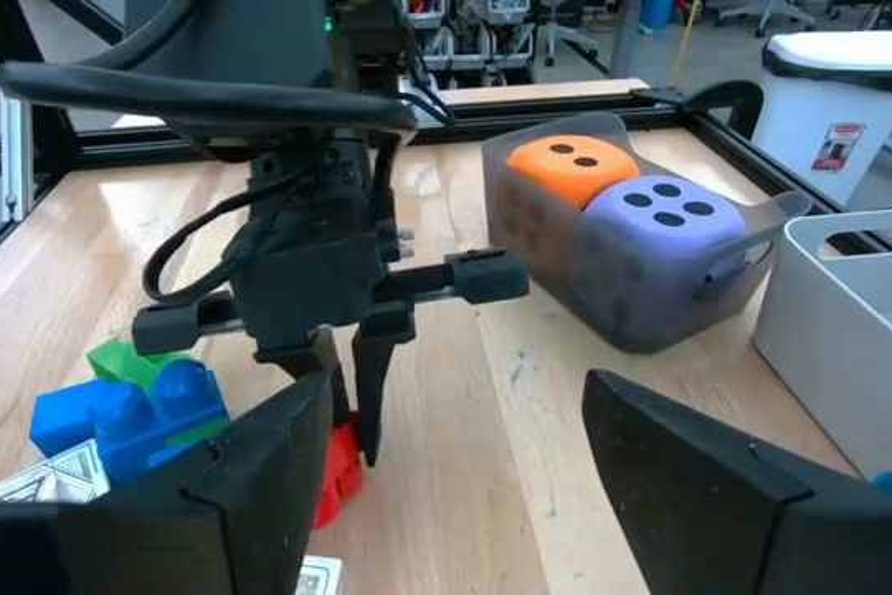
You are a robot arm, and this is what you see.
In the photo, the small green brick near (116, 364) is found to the left of the gripper.
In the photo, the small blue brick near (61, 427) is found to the left of the gripper.
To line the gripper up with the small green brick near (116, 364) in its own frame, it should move 0.180m to the left and 0.089m down.
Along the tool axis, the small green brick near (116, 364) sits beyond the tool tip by 0.184m.
